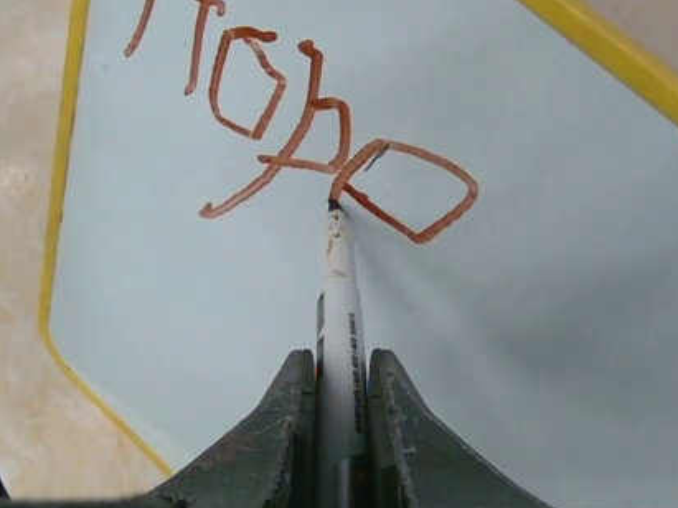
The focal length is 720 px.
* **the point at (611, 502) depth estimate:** 7.1 inches
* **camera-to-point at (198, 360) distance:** 11.1 inches
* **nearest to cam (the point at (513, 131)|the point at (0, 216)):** The point at (513, 131)
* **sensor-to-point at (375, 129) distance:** 6.9 inches
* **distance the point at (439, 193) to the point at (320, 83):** 1.6 inches
